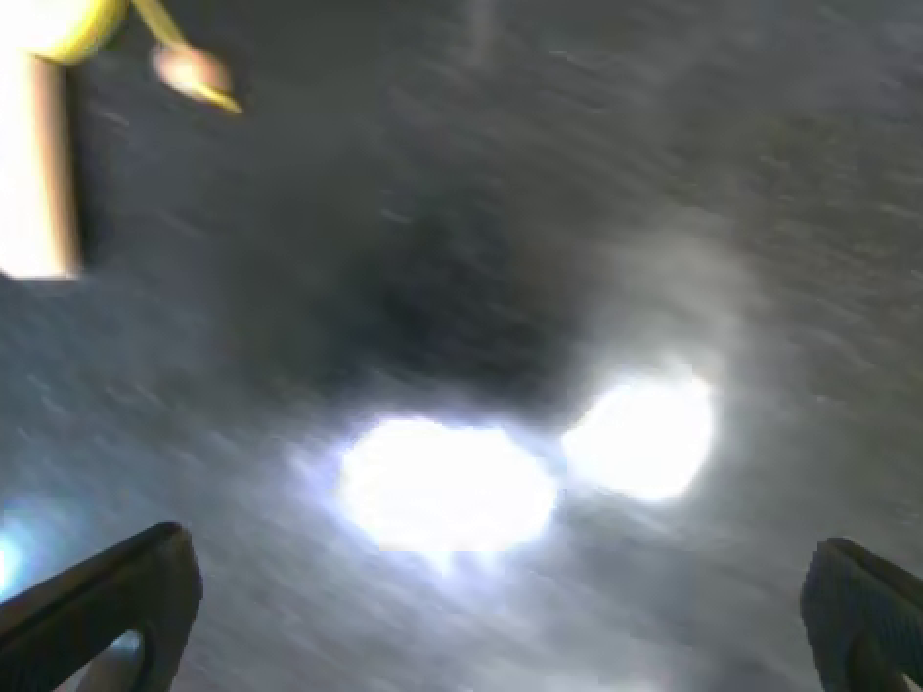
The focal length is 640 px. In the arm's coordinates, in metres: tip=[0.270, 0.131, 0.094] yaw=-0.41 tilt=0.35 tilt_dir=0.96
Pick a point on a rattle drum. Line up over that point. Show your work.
Rattle drum: at (26, 167)
Spot straight below the gripper: (485, 412)
Gap right in the picture ≈ -0.111 m
Gap up in the picture ≈ 0.062 m
Picture right, in the arm's axes = (cos(yaw), sin(yaw)) = (cos(-0.41), sin(-0.41)) = (0.917, -0.399)
Picture up, in the arm's axes = (-sin(yaw), cos(yaw)) = (0.399, 0.917)
Move = gap right × picture right + gap up × picture up = -0.111 × (0.917, -0.399) + 0.062 × (0.399, 0.917) = (-0.077, 0.101) m
New position = tip + move = (0.270, 0.131) + (-0.077, 0.101) = (0.193, 0.232) m
Length of the move = √((-0.077)² + 0.101²) = 0.127 m
Lined up before the move (within 0.02 m)? 0.127 ≥ 0.02, so no
